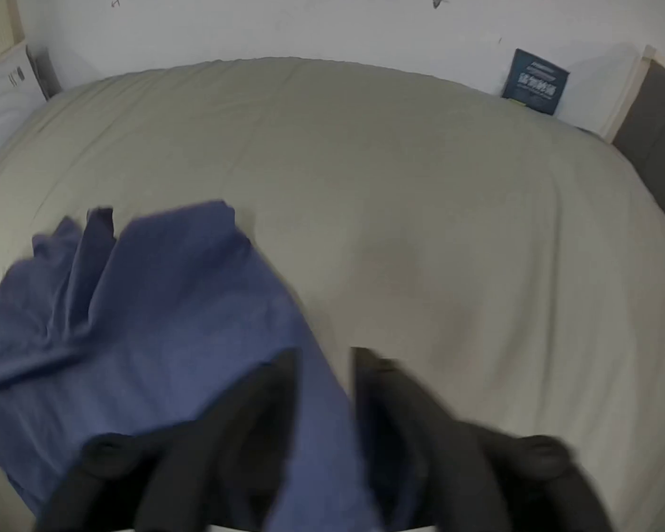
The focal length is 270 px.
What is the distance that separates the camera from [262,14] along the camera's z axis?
45.0 cm

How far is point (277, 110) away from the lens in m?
0.341

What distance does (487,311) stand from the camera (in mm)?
189

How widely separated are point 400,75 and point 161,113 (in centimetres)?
47.1

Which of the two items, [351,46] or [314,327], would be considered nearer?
[314,327]

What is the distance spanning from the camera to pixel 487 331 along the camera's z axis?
18.1cm

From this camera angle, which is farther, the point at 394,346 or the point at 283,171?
the point at 283,171

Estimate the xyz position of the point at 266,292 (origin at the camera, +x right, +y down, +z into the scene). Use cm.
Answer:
(-4.8, 2.0, 19.0)

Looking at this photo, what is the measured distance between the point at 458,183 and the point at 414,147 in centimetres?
7.5

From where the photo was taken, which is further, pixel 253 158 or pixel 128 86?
pixel 128 86

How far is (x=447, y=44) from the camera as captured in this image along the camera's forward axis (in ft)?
1.469

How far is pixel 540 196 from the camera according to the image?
259mm

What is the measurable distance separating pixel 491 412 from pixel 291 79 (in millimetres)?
549

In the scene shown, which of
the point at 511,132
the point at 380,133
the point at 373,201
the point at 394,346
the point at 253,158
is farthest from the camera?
the point at 511,132

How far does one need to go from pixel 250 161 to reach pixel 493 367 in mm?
304

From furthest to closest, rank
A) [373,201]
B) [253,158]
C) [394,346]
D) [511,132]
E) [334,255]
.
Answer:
[511,132], [253,158], [373,201], [334,255], [394,346]

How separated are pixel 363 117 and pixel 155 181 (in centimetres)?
28.5

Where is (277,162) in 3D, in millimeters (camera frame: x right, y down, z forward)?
(-61, -112, 274)

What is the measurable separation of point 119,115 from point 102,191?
0.262 m

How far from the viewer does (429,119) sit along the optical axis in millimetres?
343

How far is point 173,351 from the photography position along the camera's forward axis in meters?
0.165

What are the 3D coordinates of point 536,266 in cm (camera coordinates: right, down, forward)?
(19.4, 0.5, 20.9)

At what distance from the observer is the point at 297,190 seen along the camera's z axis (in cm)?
25.1
